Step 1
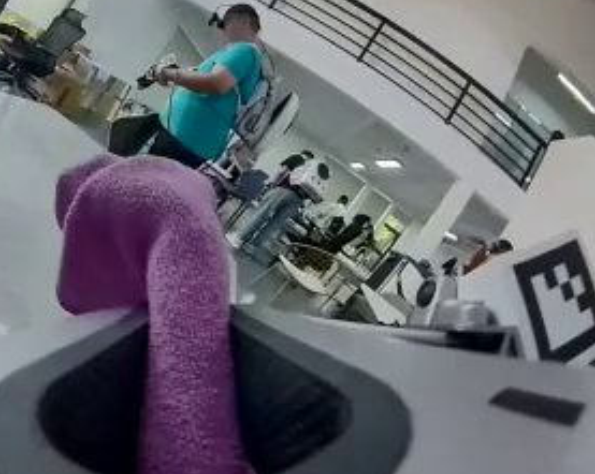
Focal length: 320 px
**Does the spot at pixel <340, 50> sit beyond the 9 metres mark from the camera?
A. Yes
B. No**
B

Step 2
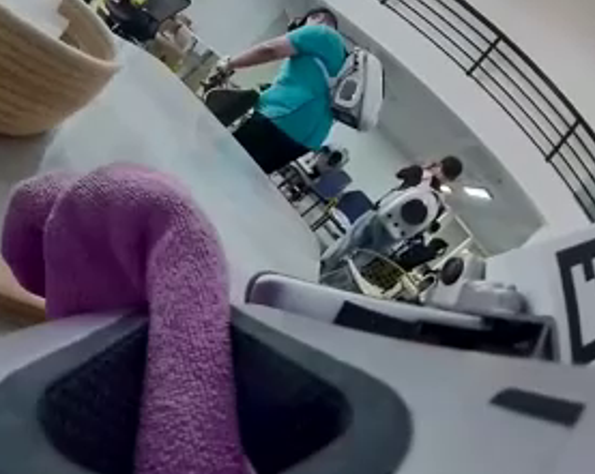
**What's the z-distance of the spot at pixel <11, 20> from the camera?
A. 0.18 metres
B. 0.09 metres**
B

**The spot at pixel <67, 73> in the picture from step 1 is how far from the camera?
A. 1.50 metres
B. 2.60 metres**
B

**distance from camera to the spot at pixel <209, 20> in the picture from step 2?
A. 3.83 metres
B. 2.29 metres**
A

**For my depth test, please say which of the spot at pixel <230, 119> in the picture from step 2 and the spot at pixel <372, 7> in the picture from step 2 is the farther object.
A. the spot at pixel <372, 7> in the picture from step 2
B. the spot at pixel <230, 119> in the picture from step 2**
A

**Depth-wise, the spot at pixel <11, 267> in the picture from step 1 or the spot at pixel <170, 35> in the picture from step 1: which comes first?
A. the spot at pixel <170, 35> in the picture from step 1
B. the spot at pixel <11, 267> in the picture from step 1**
B

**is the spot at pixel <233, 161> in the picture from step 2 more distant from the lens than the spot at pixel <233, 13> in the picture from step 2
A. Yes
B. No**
B

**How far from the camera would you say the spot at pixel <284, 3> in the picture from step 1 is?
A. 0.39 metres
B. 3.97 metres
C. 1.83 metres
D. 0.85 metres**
B

